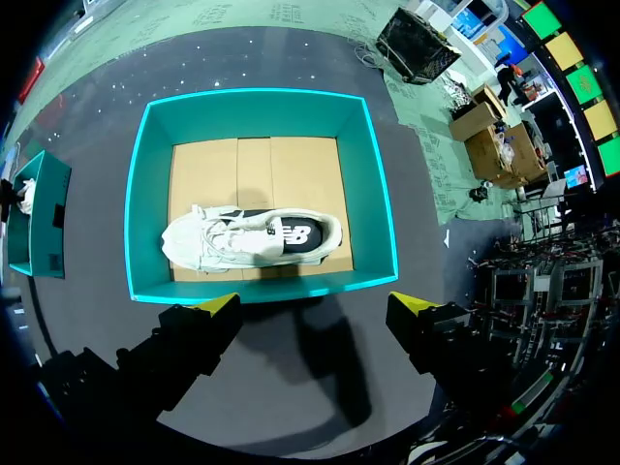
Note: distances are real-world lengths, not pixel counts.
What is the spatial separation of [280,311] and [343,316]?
0.126m

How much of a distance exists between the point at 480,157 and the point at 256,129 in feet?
7.743

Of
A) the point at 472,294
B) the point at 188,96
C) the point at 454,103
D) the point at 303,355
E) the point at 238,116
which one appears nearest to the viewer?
the point at 188,96

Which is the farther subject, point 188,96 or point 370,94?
point 370,94

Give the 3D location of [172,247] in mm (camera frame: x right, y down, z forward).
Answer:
(-217, 37, 260)

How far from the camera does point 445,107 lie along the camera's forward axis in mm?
1811

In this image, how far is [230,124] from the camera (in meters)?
0.323

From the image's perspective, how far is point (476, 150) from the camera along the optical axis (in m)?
1.643

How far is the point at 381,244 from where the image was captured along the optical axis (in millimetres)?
298

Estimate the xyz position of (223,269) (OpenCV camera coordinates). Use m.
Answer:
(-0.144, 0.074, 0.298)

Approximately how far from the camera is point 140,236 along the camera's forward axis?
21.7 centimetres

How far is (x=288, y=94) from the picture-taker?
276 mm

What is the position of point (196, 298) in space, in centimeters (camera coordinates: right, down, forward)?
(-14.0, 9.0, 20.4)

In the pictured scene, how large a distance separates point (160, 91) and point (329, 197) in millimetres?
550

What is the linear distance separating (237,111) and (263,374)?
49.1 centimetres

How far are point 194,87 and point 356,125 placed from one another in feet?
1.620

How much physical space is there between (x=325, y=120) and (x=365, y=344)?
468 millimetres

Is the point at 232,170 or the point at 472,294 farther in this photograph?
the point at 472,294

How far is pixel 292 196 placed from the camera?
0.384 meters

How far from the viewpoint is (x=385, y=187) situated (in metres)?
0.282

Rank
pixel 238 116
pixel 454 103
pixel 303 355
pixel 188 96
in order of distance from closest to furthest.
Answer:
pixel 188 96
pixel 238 116
pixel 303 355
pixel 454 103

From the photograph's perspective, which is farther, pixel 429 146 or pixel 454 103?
pixel 454 103

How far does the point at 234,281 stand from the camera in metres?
0.327
